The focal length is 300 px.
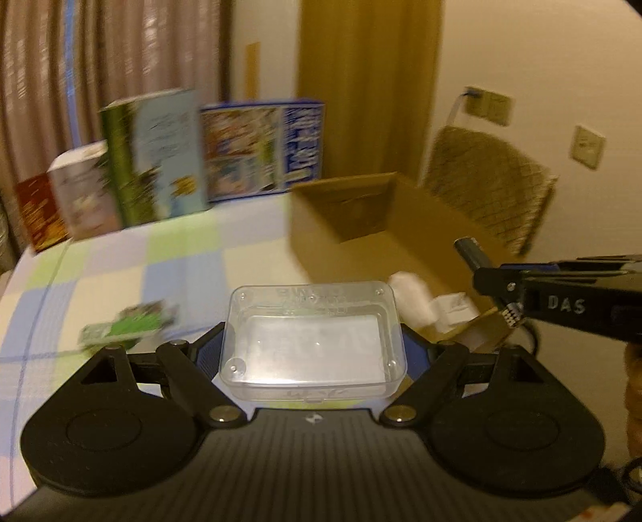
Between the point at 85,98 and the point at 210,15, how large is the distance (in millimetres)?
713

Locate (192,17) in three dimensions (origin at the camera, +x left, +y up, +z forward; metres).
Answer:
(0.583, 1.141, 1.016)

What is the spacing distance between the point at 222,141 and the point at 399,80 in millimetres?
585

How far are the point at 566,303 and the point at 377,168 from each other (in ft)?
3.002

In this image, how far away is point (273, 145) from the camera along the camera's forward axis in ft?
2.150

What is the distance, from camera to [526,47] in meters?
0.508

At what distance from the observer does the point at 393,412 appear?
0.197 ft

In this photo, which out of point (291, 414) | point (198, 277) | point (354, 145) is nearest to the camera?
point (291, 414)

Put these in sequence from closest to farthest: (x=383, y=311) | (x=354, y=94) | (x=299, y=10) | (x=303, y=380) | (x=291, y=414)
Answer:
(x=291, y=414) → (x=303, y=380) → (x=383, y=311) → (x=299, y=10) → (x=354, y=94)

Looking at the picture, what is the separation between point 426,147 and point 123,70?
4.578ft

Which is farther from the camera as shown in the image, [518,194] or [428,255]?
[518,194]

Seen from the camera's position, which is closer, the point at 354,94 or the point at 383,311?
the point at 383,311

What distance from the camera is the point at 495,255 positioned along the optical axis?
367 millimetres

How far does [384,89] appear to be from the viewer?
79.3cm

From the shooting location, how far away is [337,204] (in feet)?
1.707

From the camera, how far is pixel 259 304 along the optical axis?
0.138 m

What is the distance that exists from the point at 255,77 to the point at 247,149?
19.65 inches

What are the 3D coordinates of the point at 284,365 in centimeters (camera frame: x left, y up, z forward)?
(1.2, -4.6, 11.9)

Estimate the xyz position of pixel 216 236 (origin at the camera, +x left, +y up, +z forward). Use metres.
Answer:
(0.192, 0.036, 0.568)

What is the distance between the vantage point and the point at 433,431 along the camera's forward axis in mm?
52

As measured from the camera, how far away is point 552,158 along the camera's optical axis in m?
0.571

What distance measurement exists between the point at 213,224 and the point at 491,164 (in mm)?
744

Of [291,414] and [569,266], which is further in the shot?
[569,266]
